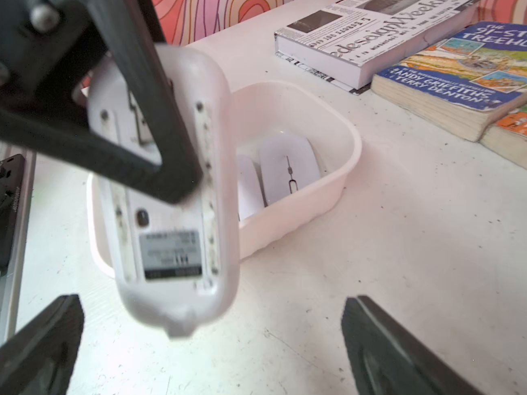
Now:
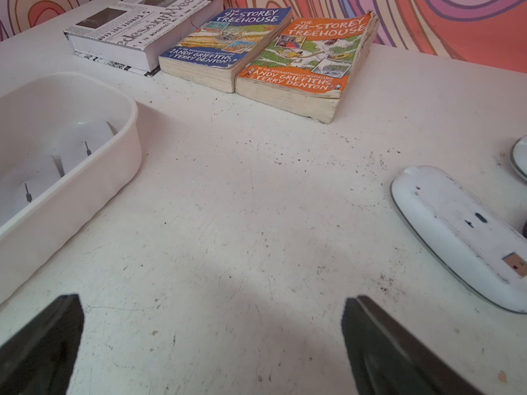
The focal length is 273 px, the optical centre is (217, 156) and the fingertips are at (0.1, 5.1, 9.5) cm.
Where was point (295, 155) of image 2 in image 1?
out of view
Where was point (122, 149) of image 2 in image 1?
[334, 185]
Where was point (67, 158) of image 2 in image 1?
[267, 169]
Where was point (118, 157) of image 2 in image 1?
[327, 191]
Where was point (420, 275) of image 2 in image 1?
out of view
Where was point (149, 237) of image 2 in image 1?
[338, 289]
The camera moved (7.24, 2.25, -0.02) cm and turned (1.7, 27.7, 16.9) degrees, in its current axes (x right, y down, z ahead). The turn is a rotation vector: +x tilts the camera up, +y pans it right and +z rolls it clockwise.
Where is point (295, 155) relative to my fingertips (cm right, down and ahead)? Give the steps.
In image 1: out of view, so can't triangulate
Estimated depth ~ 29.3 cm
Right of the camera = (x - centre x) * depth / focal length = (295 - 217) * 29.3 / 273 = 8.4 cm
Down from the camera = (y - centre y) * depth / focal length = (155 - 156) * 29.3 / 273 = -0.1 cm
From the fingertips = (right, down, depth) - fingertips = (8.4, -0.1, 29.3) - (0.1, 5.1, 9.5) = (8.3, -5.2, 19.8) cm
Between the fingers? no
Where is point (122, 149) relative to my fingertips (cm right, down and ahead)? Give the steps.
In image 1: (334, 185)
Lens distortion: small
Without the rotation = (334, 185) rotated by (-1.7, -27.7, -16.9) degrees = (202, 177)
Parallax in x = 202 - 122 = 80 px
Pixels from centre = 202 - 217 = -15 px
Depth = (focal length * move right - pixels from centre * move ahead) / parallax = (273 * 7.24 - (-15) * (-0.02)) / 80 = (1976.52 - 0.3) / 80 = 1976.22 / 80 = 24.7 cm
Right of the camera = (x - centre x) * depth / focal length = (122 - 217) * 24.7 / 273 = -8.6 cm
Down from the camera = (y - centre y) * depth / focal length = (149 - 156) * 24.7 / 273 = -0.6 cm
From the fingertips = (right, down, depth) - fingertips = (-8.6, -0.6, 24.7) - (0.1, 5.1, 9.5) = (-8.7, -5.7, 15.2) cm
Between the fingers? no
